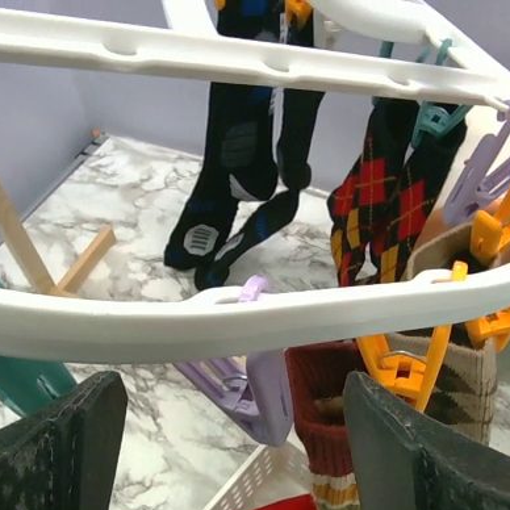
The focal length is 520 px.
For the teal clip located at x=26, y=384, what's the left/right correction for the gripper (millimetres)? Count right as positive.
-49
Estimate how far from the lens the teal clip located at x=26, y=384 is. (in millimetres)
125
